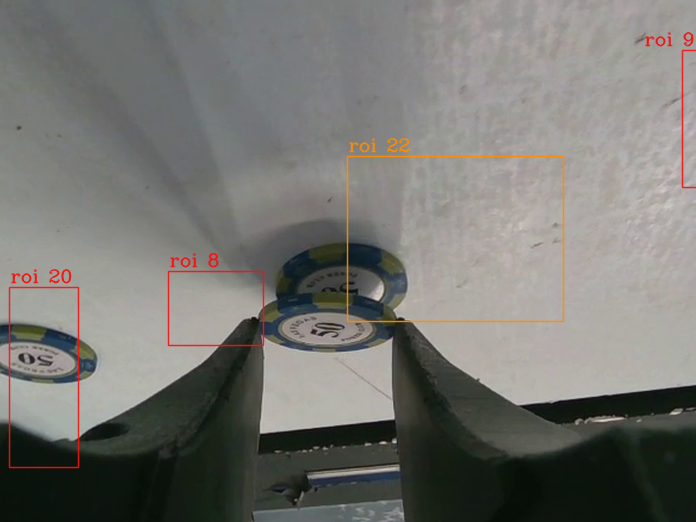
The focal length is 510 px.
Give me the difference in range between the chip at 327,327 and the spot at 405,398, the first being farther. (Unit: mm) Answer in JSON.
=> {"value_mm": 37}
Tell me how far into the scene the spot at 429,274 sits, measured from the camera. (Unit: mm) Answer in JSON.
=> {"value_mm": 156}
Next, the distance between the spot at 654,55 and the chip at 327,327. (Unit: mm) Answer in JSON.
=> {"value_mm": 99}
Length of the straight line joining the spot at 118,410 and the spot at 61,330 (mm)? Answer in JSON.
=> {"value_mm": 72}
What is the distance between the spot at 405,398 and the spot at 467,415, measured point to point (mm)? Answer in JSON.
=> {"value_mm": 30}
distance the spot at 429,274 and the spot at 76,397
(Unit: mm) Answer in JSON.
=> {"value_mm": 160}
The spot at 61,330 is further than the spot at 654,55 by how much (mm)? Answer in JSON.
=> {"value_mm": 68}
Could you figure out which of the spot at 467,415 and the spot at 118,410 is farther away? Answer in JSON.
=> {"value": "spot at 118,410"}
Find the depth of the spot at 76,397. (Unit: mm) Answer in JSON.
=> {"value_mm": 213}
